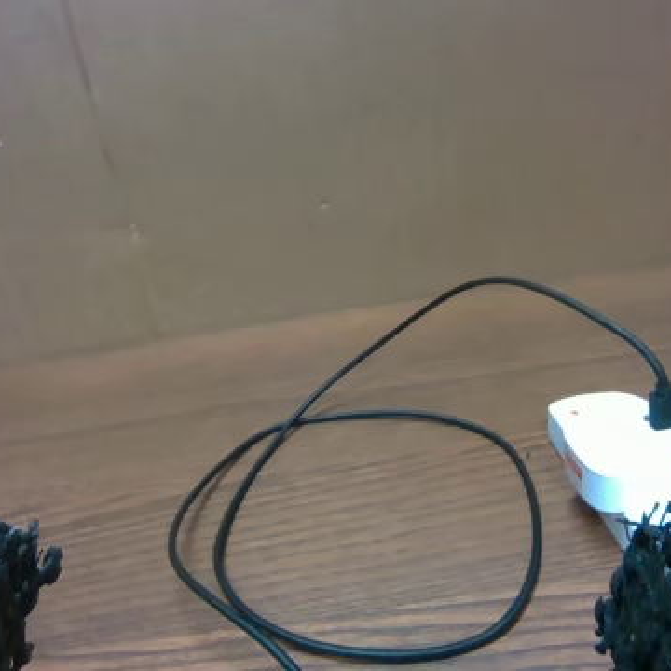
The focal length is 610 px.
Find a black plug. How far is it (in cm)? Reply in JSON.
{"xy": [666, 394], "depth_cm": 29.9}
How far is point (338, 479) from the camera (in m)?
0.41
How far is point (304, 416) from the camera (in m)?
0.49
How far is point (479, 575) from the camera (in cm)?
31.5
